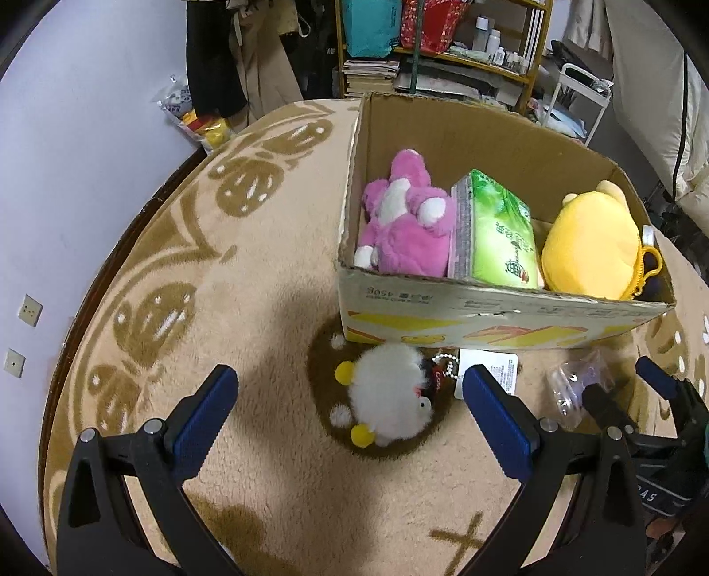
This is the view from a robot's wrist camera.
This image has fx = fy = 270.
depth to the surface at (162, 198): 90.1 centimetres.
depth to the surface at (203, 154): 100.3 centimetres.
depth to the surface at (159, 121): 69.9 centimetres.
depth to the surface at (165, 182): 87.9 centimetres.
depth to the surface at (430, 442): 16.5 centimetres.
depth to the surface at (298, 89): 78.5 centimetres.
